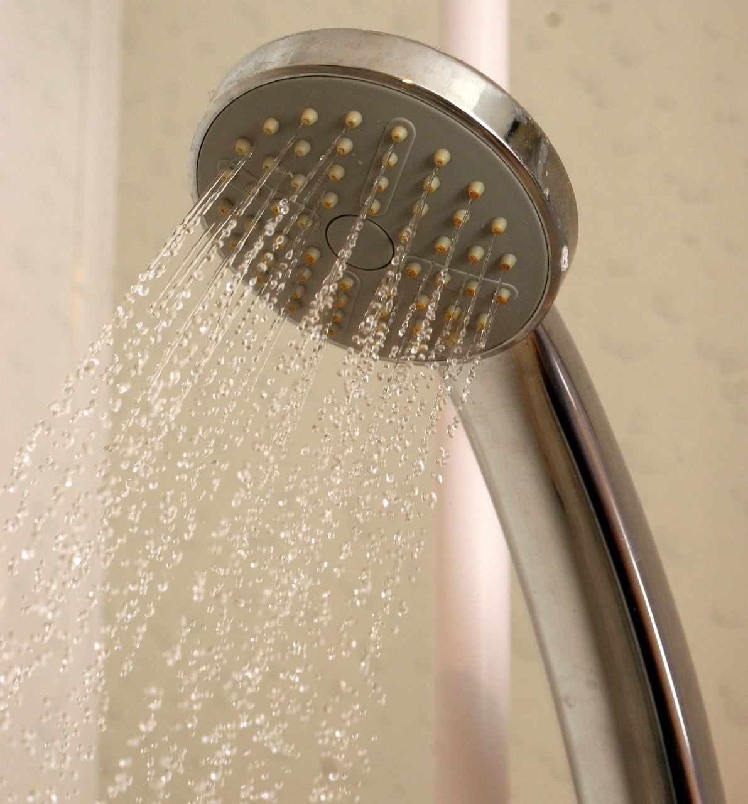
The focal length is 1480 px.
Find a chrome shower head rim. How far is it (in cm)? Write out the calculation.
Position in the image: (436, 92)
Opposite edges: (275, 41), (574, 201)
Apparent size = √((574 - 275)² + (201 - 41)²) = 339 px
Actual size ≈ 8.3 cm
Distance = focal length × actual size / apparent size = 1480 × 8.3 / 339 = 36.2 cm
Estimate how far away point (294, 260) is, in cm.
41.2
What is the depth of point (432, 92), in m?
0.355
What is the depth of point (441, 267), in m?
0.395
